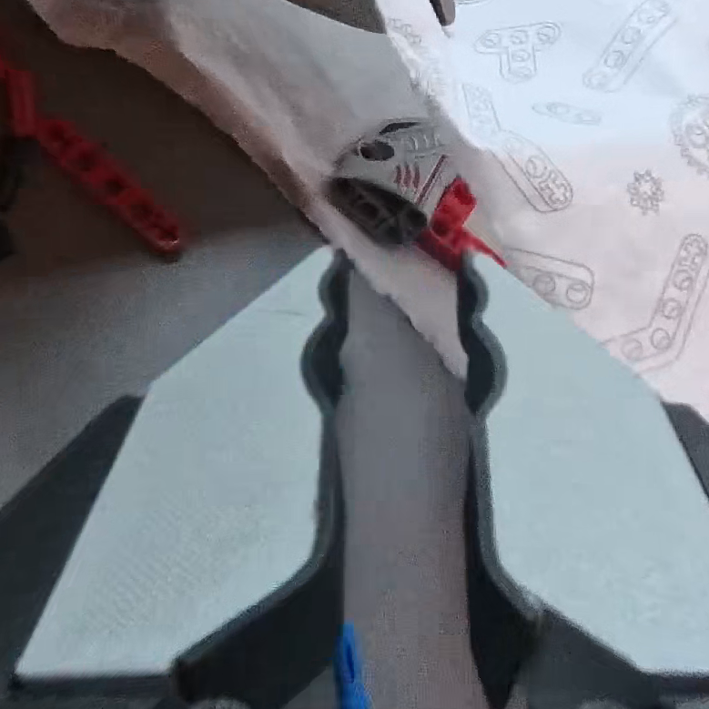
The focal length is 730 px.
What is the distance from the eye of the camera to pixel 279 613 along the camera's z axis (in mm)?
70

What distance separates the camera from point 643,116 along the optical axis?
14.4 centimetres

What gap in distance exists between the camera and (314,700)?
0.153m

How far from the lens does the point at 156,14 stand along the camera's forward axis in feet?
0.581

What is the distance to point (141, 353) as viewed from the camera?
0.527 ft

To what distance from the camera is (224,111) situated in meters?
0.177

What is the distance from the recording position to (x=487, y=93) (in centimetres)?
14.0

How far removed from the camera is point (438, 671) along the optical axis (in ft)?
0.527

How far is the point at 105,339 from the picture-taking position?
159mm
